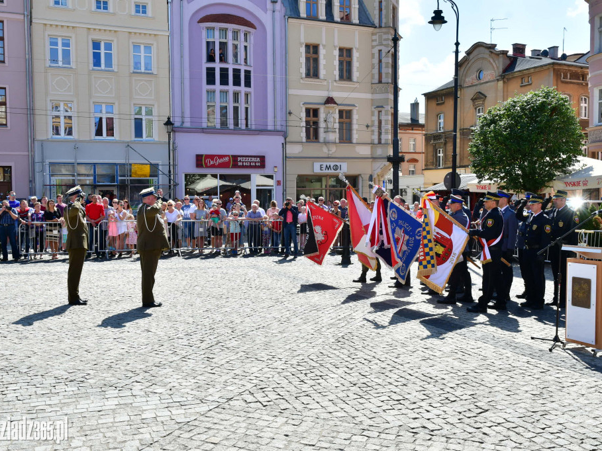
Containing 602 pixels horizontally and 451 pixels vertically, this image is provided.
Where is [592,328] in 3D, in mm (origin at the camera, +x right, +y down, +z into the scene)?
(3515, 1242, 7291)

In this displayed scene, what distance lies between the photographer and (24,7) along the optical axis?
31.0 metres

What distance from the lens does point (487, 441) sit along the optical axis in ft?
15.5

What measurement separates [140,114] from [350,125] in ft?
41.6

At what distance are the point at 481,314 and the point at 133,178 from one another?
26044 mm

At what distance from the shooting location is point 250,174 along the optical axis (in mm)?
35248

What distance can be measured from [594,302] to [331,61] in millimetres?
32132

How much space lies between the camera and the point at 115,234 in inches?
733

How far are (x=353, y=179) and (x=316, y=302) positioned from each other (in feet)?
91.7

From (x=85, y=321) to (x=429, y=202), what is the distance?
623 centimetres

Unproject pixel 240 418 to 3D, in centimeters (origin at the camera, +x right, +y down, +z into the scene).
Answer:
(-52, 166, 520)

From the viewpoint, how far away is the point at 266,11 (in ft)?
118

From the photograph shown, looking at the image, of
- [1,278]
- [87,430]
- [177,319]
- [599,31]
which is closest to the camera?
[87,430]

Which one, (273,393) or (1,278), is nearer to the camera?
(273,393)

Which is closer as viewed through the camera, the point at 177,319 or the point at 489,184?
the point at 177,319

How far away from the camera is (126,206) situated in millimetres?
19950

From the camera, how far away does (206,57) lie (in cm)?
3450

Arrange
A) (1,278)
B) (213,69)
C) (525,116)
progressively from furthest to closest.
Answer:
(213,69)
(525,116)
(1,278)

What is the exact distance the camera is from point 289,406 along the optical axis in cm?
547

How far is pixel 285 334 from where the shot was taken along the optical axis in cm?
820

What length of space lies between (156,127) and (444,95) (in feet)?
94.9

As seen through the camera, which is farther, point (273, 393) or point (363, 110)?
point (363, 110)

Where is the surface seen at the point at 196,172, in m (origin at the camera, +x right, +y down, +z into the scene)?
(-5.89, -2.97, 34.03)
